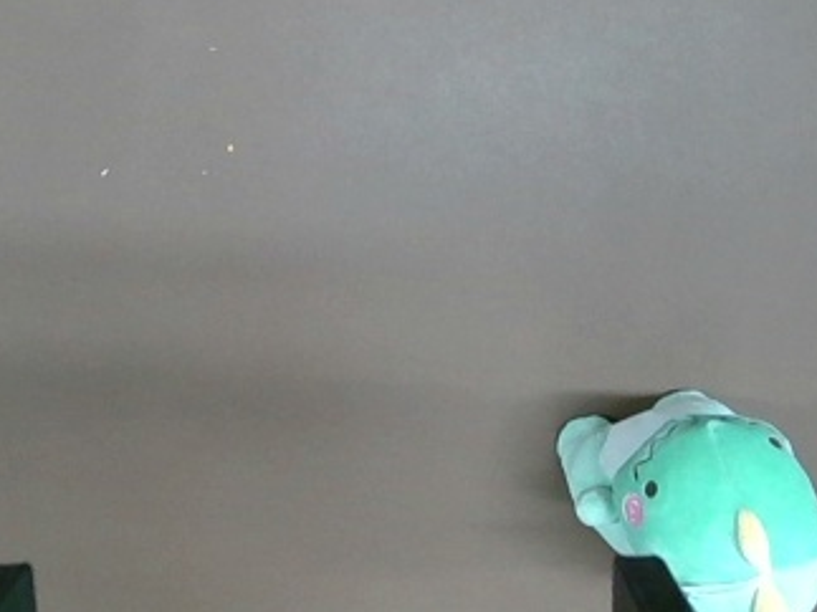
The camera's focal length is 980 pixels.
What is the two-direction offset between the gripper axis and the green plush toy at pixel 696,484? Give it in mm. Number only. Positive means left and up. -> (-163, -104)
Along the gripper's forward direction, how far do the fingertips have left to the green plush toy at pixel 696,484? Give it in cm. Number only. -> 29.9
